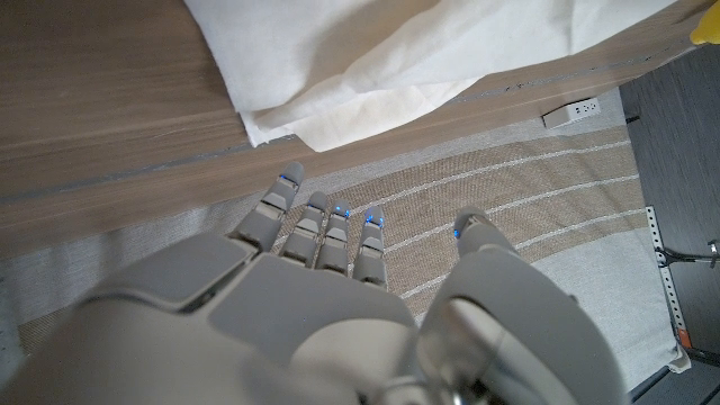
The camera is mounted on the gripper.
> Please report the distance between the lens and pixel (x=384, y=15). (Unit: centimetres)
15.1 cm
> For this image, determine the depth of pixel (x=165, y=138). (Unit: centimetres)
21.8 cm
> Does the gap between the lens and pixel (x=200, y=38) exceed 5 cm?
Yes
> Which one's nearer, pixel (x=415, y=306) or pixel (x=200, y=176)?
Pixel (x=200, y=176)
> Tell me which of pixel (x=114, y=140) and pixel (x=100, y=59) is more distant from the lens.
Pixel (x=114, y=140)
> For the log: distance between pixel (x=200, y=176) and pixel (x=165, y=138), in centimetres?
12.4 cm
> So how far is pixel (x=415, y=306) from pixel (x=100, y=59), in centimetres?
60.9 cm
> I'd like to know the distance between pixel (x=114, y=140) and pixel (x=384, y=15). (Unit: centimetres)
22.1 cm
